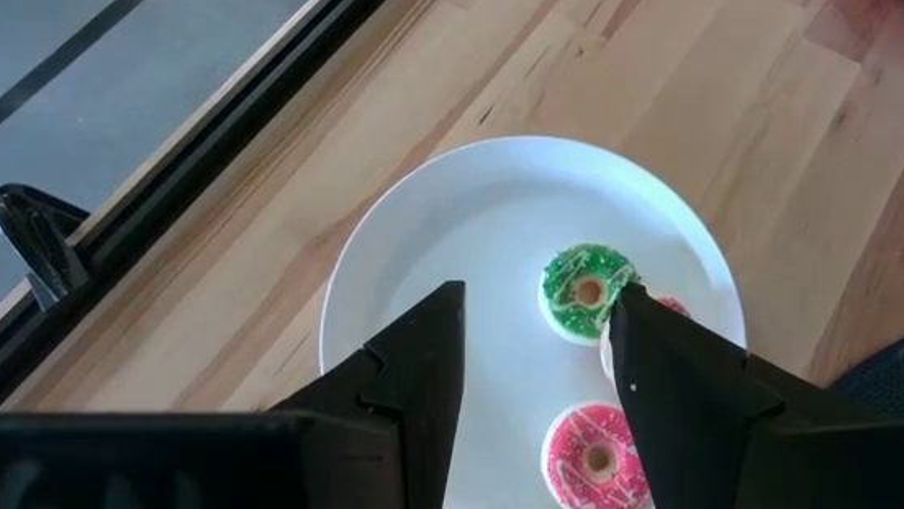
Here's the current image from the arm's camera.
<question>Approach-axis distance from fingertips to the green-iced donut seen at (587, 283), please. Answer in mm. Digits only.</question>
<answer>146</answer>
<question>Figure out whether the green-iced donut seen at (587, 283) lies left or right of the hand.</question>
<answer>right</answer>
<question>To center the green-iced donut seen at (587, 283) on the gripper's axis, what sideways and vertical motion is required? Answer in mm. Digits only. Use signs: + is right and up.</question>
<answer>(34, -67)</answer>
